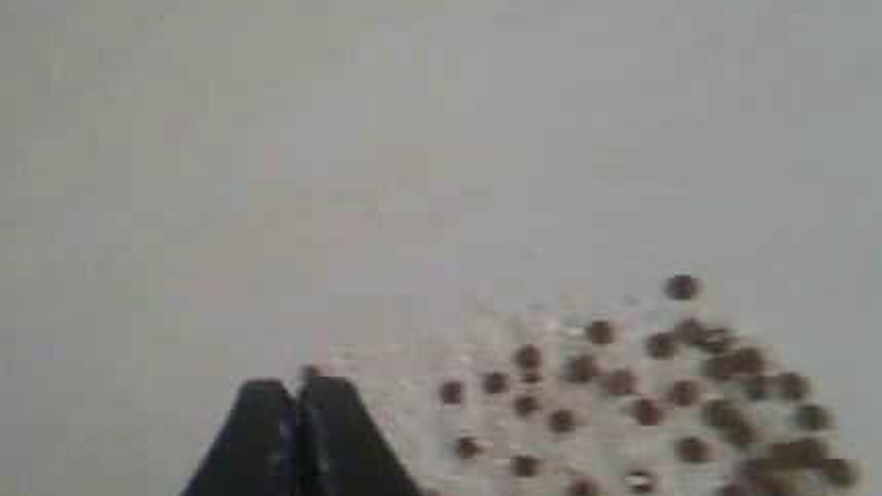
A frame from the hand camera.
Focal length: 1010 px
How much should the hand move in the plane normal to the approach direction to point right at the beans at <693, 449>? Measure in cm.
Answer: right by 11.8 cm / down by 10.8 cm
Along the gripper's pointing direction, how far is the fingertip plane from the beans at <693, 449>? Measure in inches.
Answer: 6.0 in
